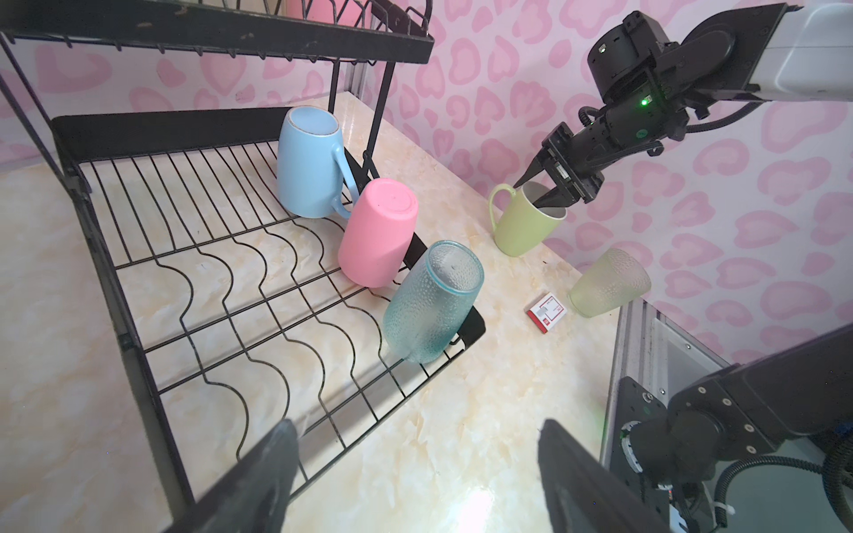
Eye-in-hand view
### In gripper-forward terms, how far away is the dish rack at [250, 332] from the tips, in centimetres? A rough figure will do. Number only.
17

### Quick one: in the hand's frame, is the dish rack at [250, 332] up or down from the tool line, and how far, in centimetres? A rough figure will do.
down by 10

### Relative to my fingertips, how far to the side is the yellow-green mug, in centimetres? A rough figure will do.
right by 17

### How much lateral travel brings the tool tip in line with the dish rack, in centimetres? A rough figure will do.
left by 16

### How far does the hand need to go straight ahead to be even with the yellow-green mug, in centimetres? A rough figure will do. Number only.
39

